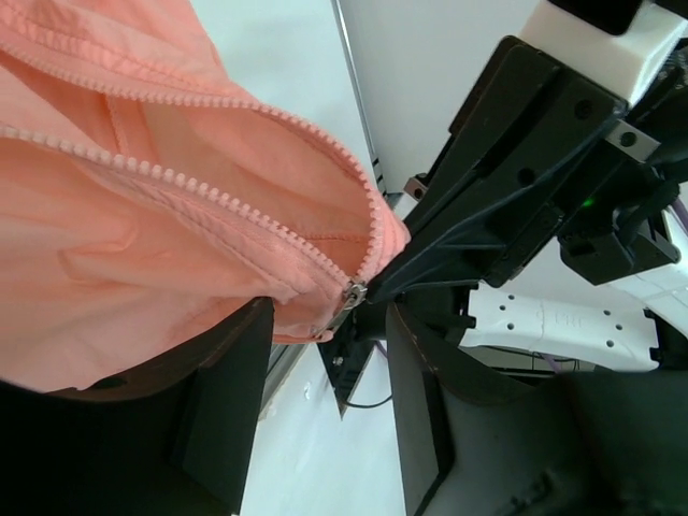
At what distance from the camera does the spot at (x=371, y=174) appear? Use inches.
25.7 in
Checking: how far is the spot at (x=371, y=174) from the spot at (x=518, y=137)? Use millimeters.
481 mm
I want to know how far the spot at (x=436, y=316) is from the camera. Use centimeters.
45.9 cm
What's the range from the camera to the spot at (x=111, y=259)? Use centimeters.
16.1 cm
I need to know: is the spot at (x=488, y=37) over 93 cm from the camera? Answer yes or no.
No
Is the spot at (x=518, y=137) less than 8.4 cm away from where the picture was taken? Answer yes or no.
No
